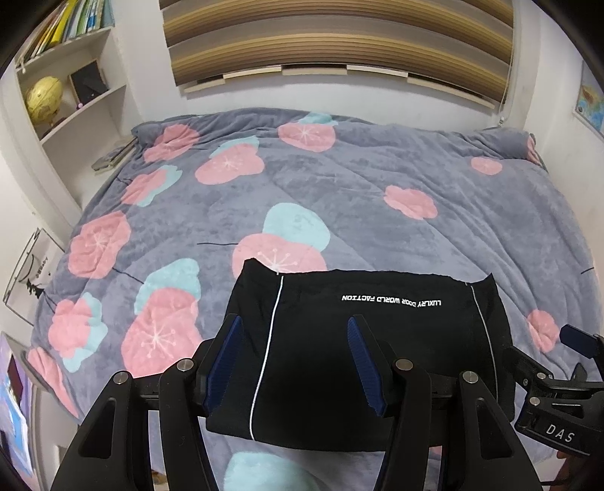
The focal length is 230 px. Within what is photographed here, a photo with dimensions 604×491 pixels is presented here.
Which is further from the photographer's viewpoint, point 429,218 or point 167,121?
point 167,121

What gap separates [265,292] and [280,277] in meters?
0.045

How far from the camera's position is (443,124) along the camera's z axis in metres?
0.829

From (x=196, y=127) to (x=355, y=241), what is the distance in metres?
0.946

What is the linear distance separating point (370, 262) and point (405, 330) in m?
0.208

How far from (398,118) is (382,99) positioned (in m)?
0.119

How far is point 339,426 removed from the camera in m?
0.292

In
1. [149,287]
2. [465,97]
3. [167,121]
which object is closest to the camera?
[149,287]

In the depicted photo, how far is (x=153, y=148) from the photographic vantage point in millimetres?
939

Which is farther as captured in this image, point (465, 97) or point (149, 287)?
point (465, 97)

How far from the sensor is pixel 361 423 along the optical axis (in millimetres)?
292

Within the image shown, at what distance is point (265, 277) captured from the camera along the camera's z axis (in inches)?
18.74

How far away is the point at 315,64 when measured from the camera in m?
0.713

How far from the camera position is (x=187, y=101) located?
88.0 centimetres

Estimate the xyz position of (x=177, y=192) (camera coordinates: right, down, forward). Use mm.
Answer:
(-447, -236, 739)

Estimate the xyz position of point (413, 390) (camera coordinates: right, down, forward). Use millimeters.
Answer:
(39, 46, 63)

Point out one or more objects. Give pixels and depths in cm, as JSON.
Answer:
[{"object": "grey quilt", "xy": [340, 188], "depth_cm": 68.7}, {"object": "black garment", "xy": [315, 352], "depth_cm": 38.4}]

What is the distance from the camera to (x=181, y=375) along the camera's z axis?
6.9 cm
